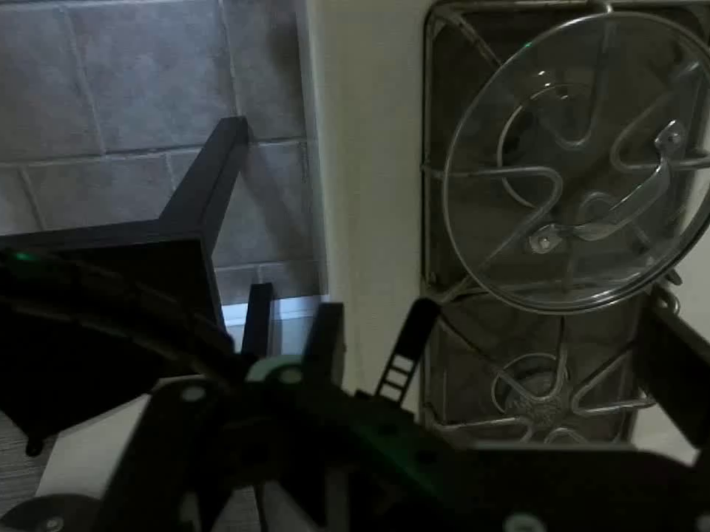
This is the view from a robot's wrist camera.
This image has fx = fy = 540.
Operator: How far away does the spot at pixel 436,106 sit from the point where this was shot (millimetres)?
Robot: 374 mm, roughly.
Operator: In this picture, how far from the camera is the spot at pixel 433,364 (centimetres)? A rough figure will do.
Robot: Roughly 46 cm.
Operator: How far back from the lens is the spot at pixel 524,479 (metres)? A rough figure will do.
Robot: I'd say 0.08 m.
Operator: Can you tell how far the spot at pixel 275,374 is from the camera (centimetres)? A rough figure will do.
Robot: Looks like 12 cm.
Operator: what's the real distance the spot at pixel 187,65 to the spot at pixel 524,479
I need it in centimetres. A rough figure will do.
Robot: approx 120 cm
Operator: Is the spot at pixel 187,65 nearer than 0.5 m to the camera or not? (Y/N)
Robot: N
